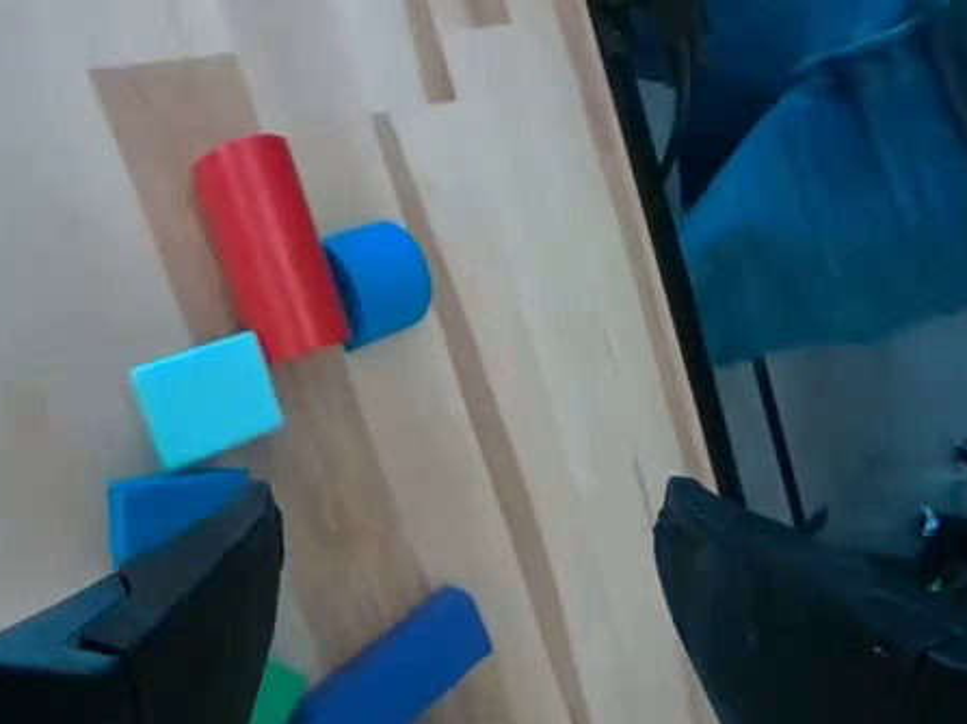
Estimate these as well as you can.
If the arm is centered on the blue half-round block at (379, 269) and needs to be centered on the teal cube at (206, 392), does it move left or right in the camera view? left
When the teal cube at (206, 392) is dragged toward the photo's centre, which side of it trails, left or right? left
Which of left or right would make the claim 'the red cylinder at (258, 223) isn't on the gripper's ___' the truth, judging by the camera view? right
